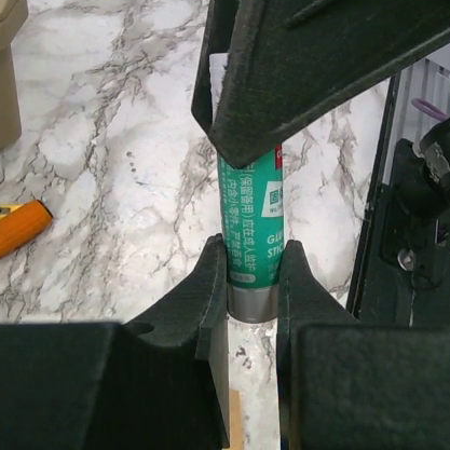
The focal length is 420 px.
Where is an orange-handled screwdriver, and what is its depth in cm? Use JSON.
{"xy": [13, 231], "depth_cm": 34.7}
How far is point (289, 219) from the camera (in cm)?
48.0
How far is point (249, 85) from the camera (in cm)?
10.0
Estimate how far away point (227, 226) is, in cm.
12.6
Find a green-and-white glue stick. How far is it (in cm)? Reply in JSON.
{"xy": [250, 190], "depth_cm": 11.9}
